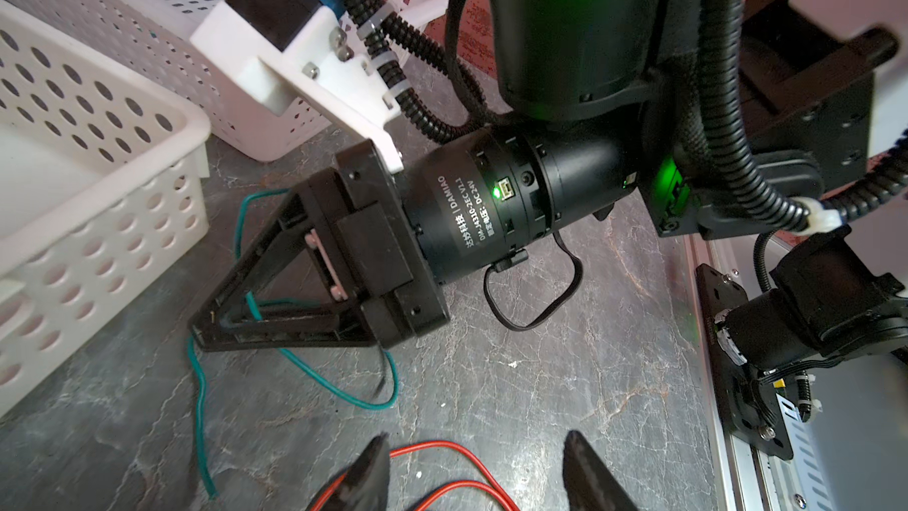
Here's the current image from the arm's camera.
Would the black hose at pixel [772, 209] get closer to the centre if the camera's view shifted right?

yes

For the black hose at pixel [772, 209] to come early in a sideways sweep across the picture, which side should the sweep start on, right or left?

right

